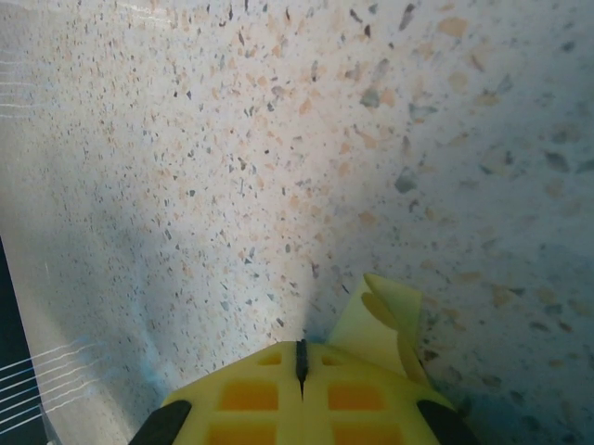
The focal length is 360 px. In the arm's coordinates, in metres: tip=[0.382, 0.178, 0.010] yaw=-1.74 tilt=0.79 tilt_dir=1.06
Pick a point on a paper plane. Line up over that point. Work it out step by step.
Paper plane: pixel (381, 319)
Spot straight below the gripper: (311, 356)
Offset right in the picture ≈ 0.022 m
Offset up in the picture ≈ 0.019 m
Picture right, in the arm's axes = (cos(yaw), sin(yaw)) = (cos(-1.74), sin(-1.74)) = (-0.168, -0.986)
Picture up, in the arm's axes = (-sin(yaw), cos(yaw)) = (0.986, -0.168)
Move = offset right × picture right + offset up × picture up = 0.022 × (-0.168, -0.986) + 0.019 × (0.986, -0.168) = (0.015, -0.025) m
Goal = tip + move = (0.382, 0.178) + (0.015, -0.025) = (0.397, 0.153) m
Length of the move = √(0.015² + (-0.025)²) = 0.029 m
Already lined up (within 0.02 m)? 0.029 ≥ 0.02, so no
